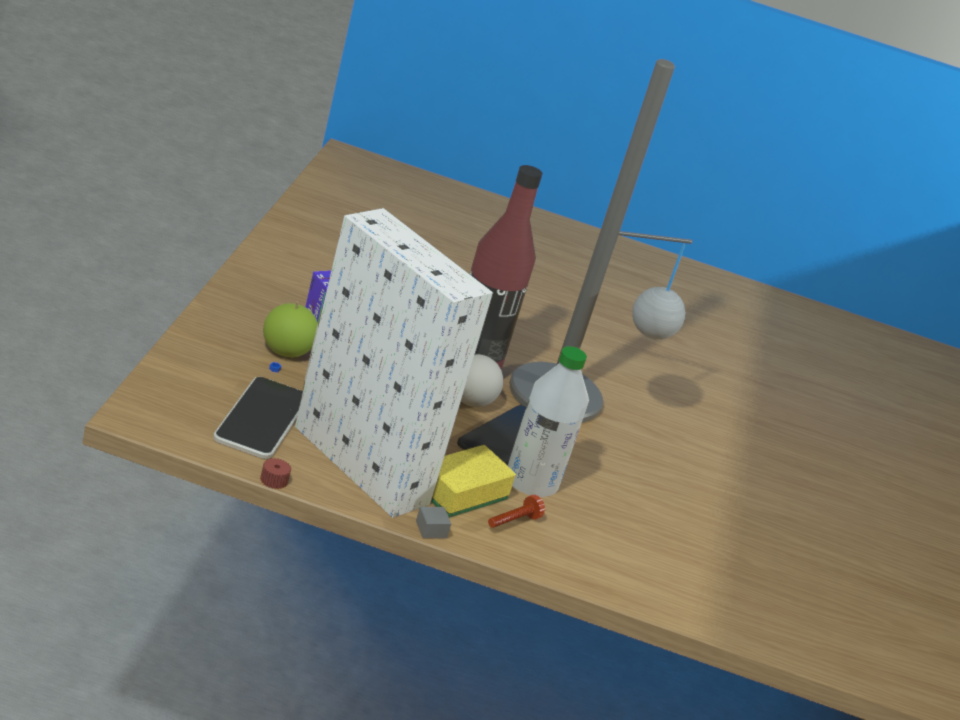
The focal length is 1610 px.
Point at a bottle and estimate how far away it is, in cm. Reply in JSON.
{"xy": [507, 265], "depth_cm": 200.3}
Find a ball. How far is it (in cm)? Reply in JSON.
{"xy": [658, 313], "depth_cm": 200.1}
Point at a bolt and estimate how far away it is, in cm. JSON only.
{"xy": [528, 509], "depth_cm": 187.2}
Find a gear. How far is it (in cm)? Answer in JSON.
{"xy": [275, 473], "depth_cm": 180.6}
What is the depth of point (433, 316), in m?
1.702
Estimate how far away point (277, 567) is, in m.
2.745
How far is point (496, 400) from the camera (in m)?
2.086
